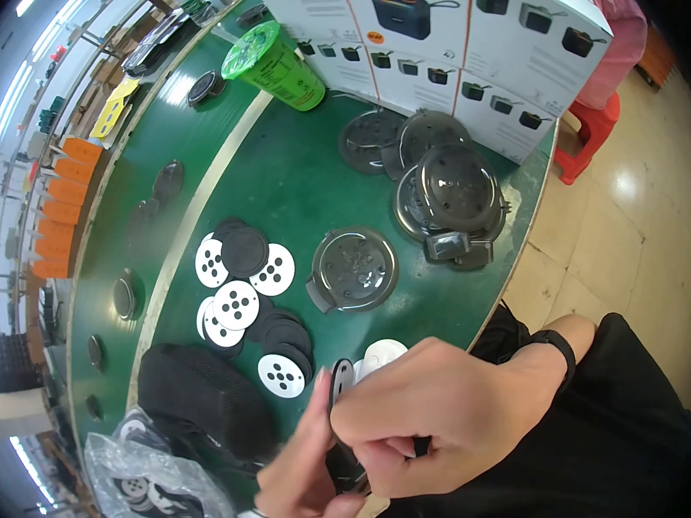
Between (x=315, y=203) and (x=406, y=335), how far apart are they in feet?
0.61

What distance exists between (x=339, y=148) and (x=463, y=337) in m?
0.26

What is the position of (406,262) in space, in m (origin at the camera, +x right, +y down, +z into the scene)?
(0.066, 0.004, 0.280)

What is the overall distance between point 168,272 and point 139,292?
104mm

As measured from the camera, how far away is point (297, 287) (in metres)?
0.30

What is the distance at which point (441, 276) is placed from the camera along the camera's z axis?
268mm

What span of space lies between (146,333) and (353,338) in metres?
0.37

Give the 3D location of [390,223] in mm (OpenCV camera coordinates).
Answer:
(50, -39, 290)

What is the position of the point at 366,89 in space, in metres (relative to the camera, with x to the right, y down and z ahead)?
(0.030, -0.219, 0.290)

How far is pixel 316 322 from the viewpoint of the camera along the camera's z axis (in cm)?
29.4

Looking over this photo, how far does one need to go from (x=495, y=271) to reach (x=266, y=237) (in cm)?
27.2

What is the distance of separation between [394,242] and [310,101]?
216 mm

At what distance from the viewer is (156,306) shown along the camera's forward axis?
14.13 inches

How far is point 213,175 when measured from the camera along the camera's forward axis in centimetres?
35.1

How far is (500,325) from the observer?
1.241ft

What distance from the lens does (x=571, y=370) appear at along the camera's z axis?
0.452 ft

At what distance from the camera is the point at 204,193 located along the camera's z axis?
0.35 meters

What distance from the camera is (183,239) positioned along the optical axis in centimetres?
35.5
